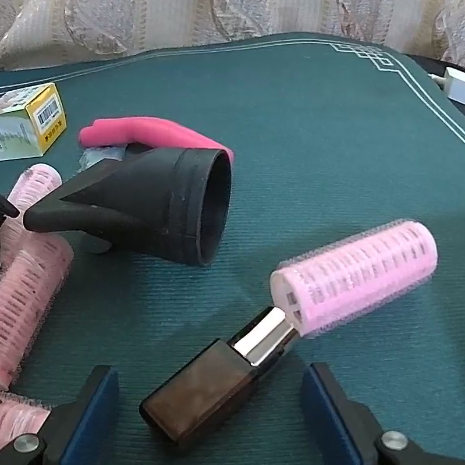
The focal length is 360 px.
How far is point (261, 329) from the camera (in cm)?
12.0
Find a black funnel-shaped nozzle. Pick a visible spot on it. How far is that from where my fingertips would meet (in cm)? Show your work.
Where the fingertips would meet: at (211, 378), depth ≈ 12.9 cm
Black funnel-shaped nozzle: at (162, 201), depth ≈ 12.8 cm
Forward = object depth - fingertip depth = 12.8 - 12.9 = -0.1 cm
Right of the fingertips ≈ -1.8 cm
Down from the fingertips ≈ -6.5 cm
Total distance = √(forward² + right² + down²) = √((-0.1)² + (-1.8)² + (-6.5)²) = 6.7 cm
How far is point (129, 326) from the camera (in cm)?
14.4
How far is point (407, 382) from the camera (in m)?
0.119
